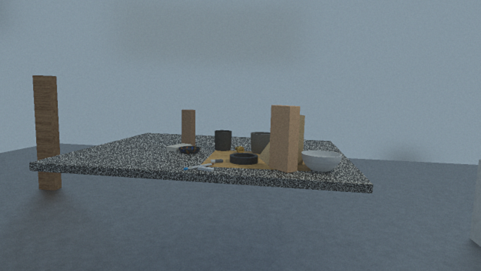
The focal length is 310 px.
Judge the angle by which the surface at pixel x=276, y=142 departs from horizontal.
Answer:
90 degrees
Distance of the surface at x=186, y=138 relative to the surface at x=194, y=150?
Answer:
174 millimetres
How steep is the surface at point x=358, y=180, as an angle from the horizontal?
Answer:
2 degrees
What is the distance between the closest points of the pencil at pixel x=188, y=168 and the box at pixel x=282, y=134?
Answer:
180 millimetres
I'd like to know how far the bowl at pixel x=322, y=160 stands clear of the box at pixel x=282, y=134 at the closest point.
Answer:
22 millimetres
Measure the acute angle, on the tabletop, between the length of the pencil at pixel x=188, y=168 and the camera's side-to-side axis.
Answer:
45 degrees
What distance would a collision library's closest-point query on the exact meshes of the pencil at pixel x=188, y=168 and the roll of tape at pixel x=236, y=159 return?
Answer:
63 millimetres
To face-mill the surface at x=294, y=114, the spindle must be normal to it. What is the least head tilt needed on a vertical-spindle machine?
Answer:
90 degrees
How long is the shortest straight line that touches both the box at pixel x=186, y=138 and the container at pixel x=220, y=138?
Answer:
115 millimetres
